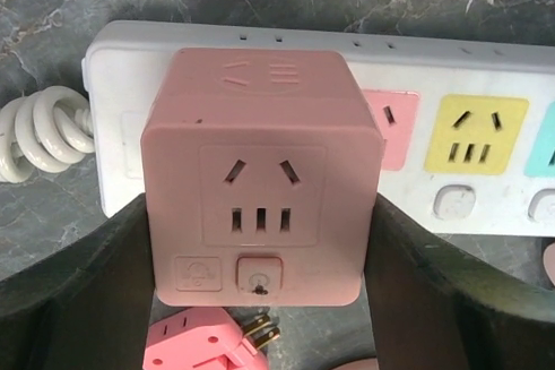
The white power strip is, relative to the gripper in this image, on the right.
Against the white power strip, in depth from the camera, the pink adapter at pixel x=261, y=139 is closer.
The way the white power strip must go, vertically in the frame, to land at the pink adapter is up.
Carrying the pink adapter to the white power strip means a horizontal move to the right in the frame.
